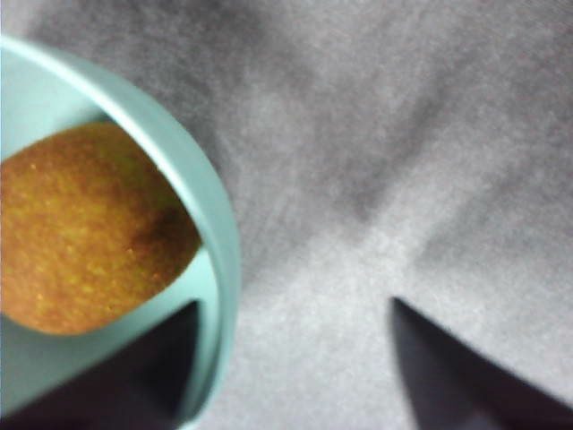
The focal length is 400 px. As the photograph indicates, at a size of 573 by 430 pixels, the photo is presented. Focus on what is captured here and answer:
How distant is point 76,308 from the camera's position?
0.106m

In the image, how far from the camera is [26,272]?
10.3 centimetres

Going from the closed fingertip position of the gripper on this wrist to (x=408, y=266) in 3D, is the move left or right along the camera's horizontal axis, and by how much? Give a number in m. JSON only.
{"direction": "right", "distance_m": 0.039}

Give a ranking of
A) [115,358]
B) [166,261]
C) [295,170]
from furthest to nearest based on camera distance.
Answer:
[295,170] > [166,261] > [115,358]

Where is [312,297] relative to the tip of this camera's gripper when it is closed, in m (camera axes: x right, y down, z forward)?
(0.006, 0.002, 0.028)

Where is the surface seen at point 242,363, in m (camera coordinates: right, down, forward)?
(-0.021, 0.062, 0.168)

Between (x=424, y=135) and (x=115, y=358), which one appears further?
(x=424, y=135)

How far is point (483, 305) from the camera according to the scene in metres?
0.141

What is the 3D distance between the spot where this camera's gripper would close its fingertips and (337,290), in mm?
30

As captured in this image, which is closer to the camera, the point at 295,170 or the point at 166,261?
the point at 166,261

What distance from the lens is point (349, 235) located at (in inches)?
5.51

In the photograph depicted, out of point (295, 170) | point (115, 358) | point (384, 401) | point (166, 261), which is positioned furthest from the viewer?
point (384, 401)

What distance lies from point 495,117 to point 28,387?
0.561ft

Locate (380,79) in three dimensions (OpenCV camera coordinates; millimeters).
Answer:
(26, -40, 121)

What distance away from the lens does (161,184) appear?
10.7 cm

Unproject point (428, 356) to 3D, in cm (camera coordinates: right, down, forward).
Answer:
(3.0, 3.1, 9.0)

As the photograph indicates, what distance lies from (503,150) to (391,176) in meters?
0.033

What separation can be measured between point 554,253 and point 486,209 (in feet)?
0.088

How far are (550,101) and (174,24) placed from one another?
0.113 metres

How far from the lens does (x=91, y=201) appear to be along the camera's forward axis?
99mm

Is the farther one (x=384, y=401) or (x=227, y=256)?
(x=384, y=401)

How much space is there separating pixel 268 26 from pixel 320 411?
149mm

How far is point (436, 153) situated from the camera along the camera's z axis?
4.94 inches

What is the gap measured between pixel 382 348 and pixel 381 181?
0.067 metres

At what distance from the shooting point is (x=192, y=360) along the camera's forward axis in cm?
11.0

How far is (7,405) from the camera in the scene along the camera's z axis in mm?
127

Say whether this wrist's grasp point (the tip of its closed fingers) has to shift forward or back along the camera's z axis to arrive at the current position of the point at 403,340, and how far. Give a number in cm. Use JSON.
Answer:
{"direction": "back", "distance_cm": 1.9}
